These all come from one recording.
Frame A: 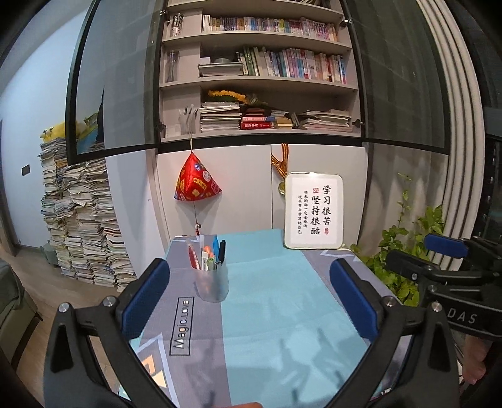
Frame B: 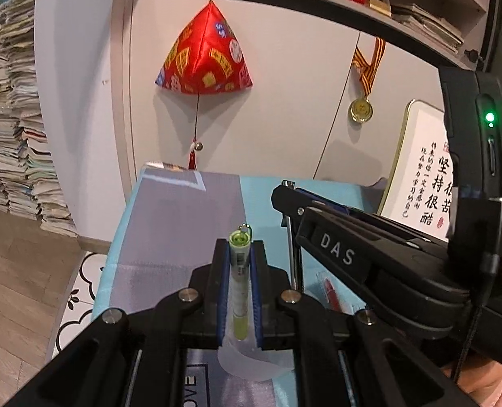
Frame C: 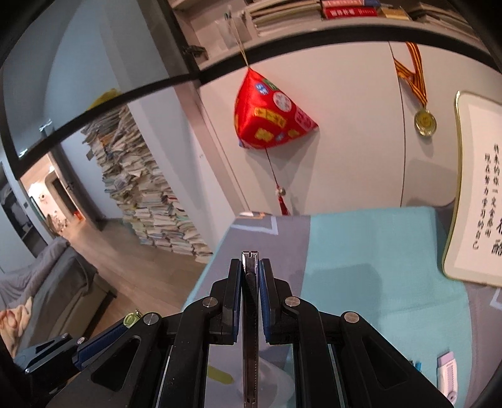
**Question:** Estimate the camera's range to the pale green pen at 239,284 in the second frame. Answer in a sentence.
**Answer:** From the look of it, the pale green pen at 239,284 in the second frame is 119 mm from the camera.

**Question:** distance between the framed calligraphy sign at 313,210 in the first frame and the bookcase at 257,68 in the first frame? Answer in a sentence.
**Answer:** The distance separating the framed calligraphy sign at 313,210 in the first frame and the bookcase at 257,68 in the first frame is roughly 779 mm.

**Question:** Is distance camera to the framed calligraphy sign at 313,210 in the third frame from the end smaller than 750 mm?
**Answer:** yes

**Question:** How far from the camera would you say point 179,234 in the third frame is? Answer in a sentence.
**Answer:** The camera's distance to point 179,234 in the third frame comes out to 1075 mm.

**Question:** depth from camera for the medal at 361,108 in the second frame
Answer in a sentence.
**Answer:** The picture puts the medal at 361,108 in the second frame at a depth of 556 mm.

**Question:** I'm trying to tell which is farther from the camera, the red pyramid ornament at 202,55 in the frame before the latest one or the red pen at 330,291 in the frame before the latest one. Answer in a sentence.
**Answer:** Comparing how far the red pyramid ornament at 202,55 in the frame before the latest one and the red pen at 330,291 in the frame before the latest one are from the camera, the farther is the red pyramid ornament.

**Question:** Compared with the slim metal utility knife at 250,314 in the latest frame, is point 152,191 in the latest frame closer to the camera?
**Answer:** no

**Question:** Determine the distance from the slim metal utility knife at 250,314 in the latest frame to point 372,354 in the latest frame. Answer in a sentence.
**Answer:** Going straight from the slim metal utility knife at 250,314 in the latest frame to point 372,354 in the latest frame covers 68 mm.

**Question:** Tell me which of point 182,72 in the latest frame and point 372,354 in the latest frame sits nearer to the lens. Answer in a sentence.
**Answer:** Of point 182,72 in the latest frame and point 372,354 in the latest frame, the camera is closer to point 372,354 in the latest frame.

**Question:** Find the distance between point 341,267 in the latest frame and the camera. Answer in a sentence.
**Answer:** The depth of point 341,267 in the latest frame is 244 mm.

